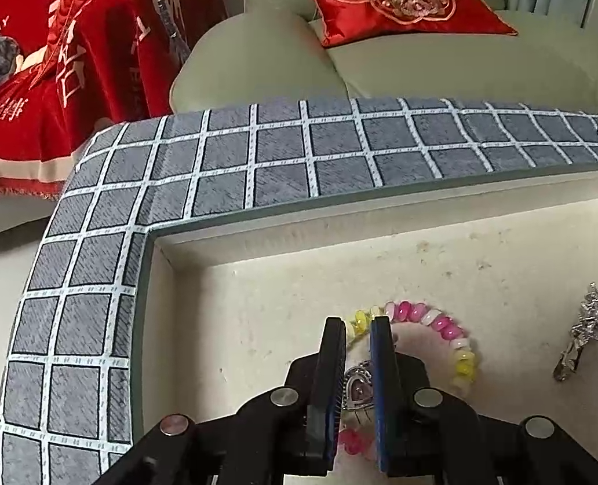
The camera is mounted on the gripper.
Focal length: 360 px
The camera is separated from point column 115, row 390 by 14.8 centimeters.
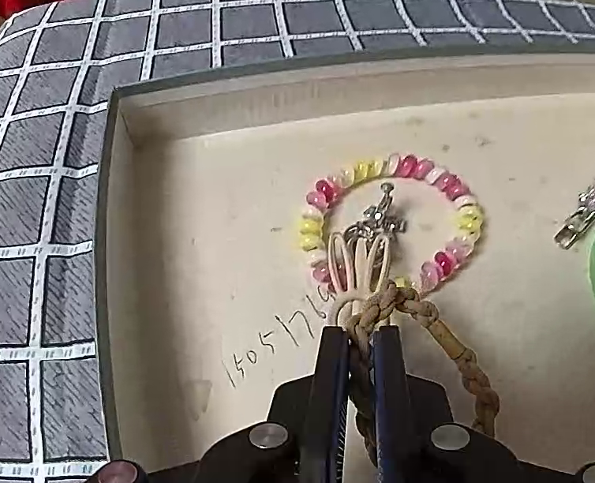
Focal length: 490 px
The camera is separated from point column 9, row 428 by 14.2 centimeters.
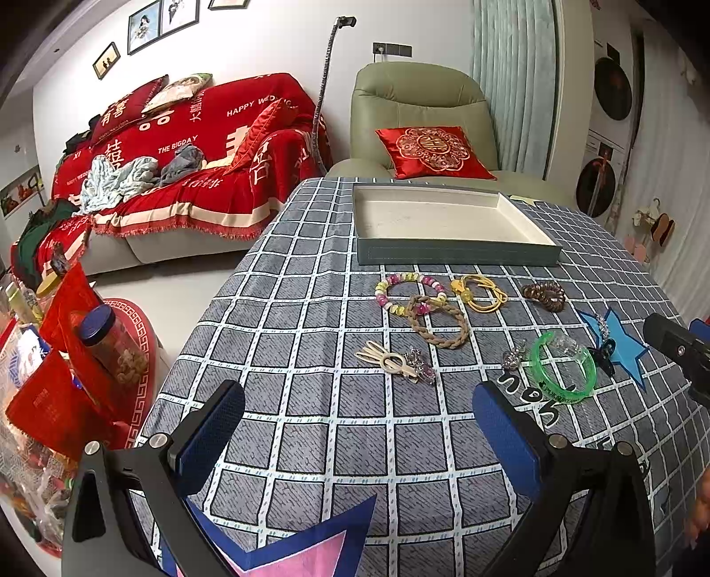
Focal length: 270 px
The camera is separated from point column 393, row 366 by 20.8 centimeters.
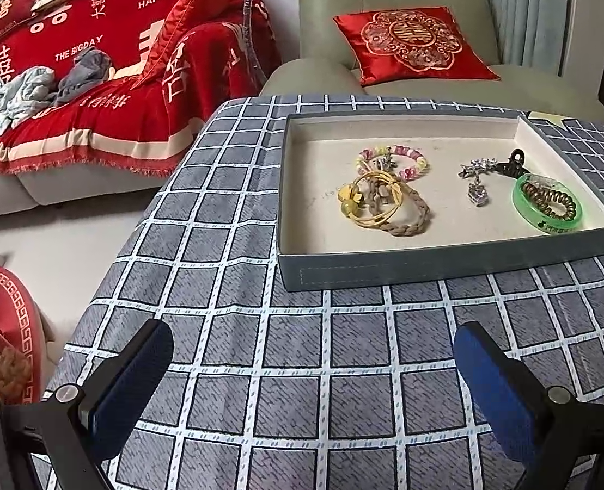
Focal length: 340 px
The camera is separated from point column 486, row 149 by 33.4 centimeters.
